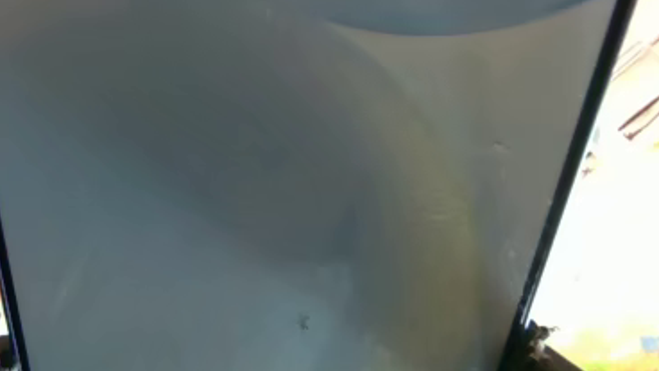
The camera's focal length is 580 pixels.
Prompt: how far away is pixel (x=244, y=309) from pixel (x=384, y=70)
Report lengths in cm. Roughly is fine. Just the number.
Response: 4

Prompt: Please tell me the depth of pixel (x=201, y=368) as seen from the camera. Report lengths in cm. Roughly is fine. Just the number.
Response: 8

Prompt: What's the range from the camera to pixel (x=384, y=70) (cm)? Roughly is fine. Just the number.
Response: 7

